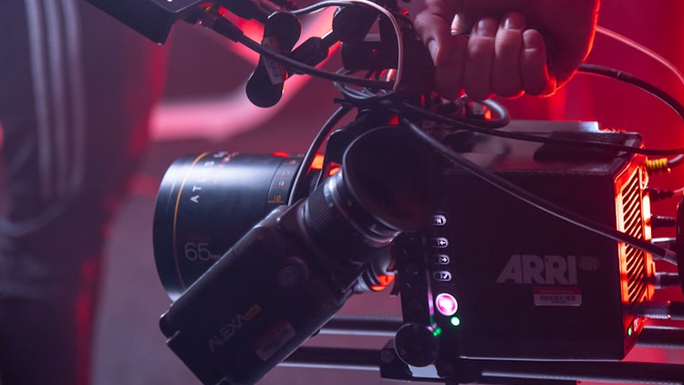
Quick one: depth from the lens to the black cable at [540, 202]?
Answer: ~68.6 cm
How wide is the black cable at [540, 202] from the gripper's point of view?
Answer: ~0.6 cm
